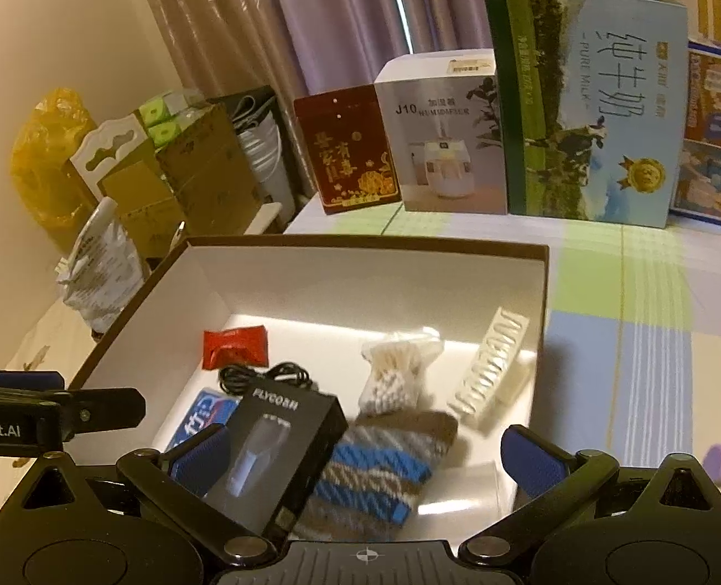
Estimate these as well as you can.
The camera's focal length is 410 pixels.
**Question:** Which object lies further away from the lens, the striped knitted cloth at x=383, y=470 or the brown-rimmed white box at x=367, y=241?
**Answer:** Seen from the camera, of the striped knitted cloth at x=383, y=470 and the brown-rimmed white box at x=367, y=241 the further one is the brown-rimmed white box.

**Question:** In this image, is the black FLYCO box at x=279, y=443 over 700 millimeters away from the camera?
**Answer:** no

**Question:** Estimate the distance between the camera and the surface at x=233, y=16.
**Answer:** Looking through the camera, the surface at x=233, y=16 is about 1285 millimeters away.

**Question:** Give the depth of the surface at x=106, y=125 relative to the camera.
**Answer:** The range from the camera to the surface at x=106, y=125 is 1128 millimeters.

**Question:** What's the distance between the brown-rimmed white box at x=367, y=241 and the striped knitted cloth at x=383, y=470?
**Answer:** The segment joining the brown-rimmed white box at x=367, y=241 and the striped knitted cloth at x=383, y=470 has a length of 167 millimeters.

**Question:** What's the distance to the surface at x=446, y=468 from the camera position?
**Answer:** The z-distance from the camera to the surface at x=446, y=468 is 277 millimeters.

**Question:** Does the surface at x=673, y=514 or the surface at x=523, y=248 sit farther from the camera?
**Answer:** Between the surface at x=673, y=514 and the surface at x=523, y=248, the object deeper in the scene is the surface at x=523, y=248.

